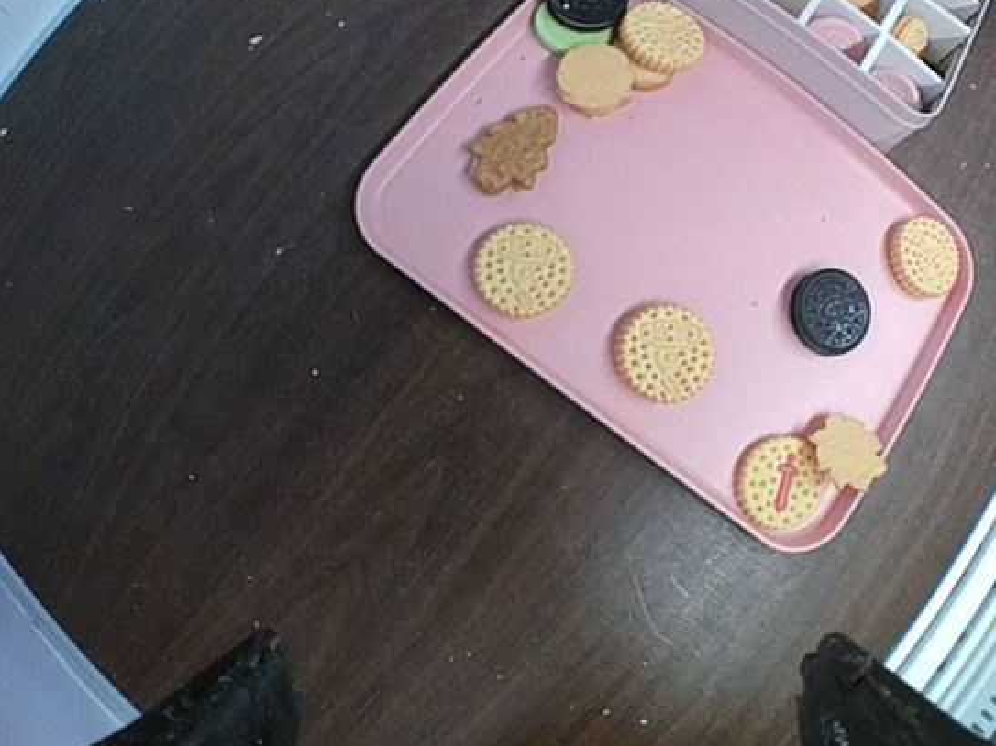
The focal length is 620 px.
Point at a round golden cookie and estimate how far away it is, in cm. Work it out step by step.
Pixel: (523, 266)
Edge pixels: (474, 271), (573, 271)
Size in pixels = 573 - 474 = 99 px
Physical size ≈ 4.8 cm
Distance from the camera = focal length * physical size / size in pixels = 620 * 4.8 / 99 = 30.1 cm
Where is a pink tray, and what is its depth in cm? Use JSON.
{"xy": [723, 187], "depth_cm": 31.3}
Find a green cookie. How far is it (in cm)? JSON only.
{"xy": [556, 37], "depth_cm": 31.0}
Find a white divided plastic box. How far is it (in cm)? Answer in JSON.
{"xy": [769, 4], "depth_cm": 26.8}
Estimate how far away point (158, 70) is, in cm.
31.4
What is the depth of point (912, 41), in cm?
28.6
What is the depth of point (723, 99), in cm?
31.8
